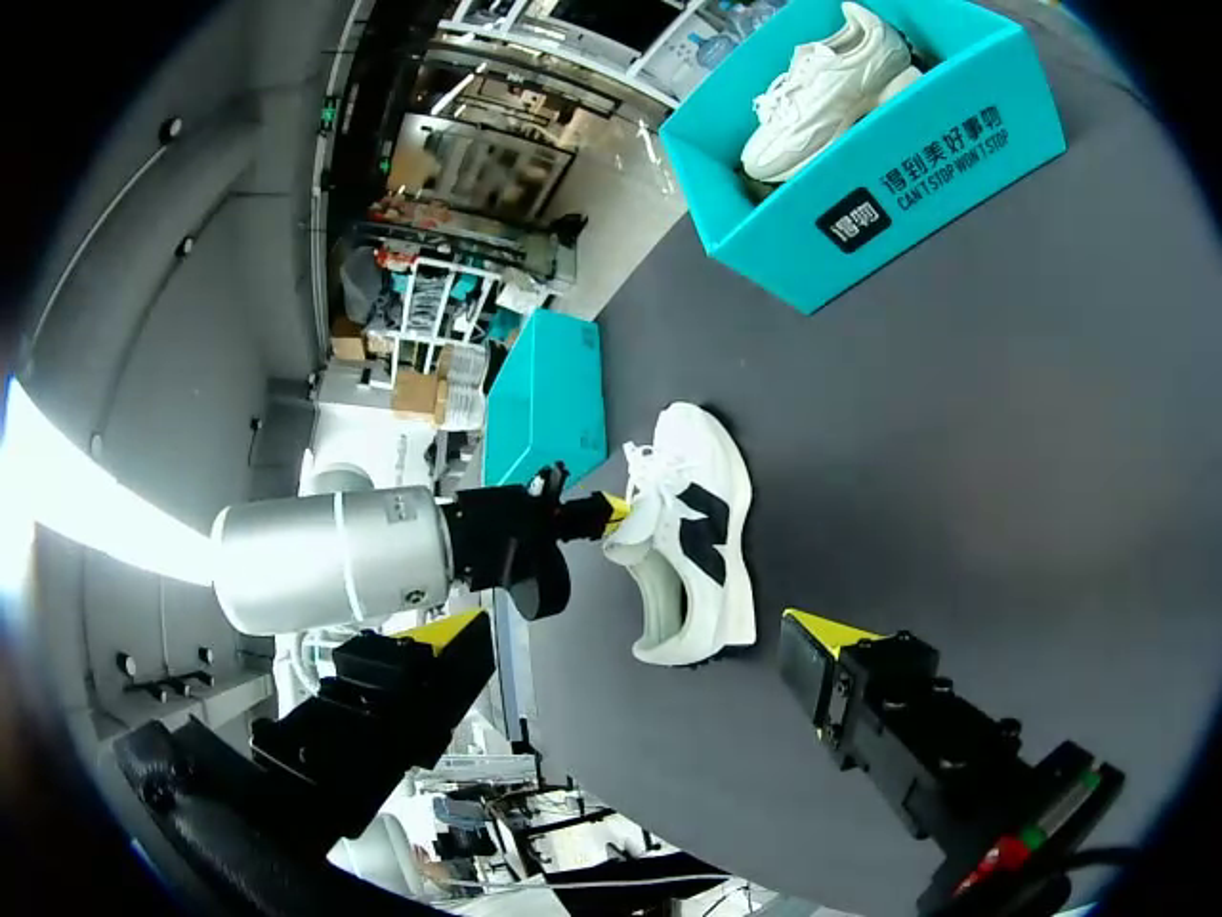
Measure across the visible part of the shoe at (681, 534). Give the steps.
Physical size: about 13.5 cm
Edge pixels: (611, 536), (741, 533)
Size in pixels = sqrt((741 - 611)^2 + (536 - 533)^2) = 130 px
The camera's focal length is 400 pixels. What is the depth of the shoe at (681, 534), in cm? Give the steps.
Distance = focal length * physical size / size in pixels = 400 * 13.5 / 130 = 41.5 cm
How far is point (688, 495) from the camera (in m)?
0.41
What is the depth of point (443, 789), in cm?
148.4
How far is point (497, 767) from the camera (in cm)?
171.4
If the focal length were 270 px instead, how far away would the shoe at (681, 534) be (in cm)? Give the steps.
Distance = focal length * physical size / size in pixels = 270 * 13.5 / 130 = 28.0 cm
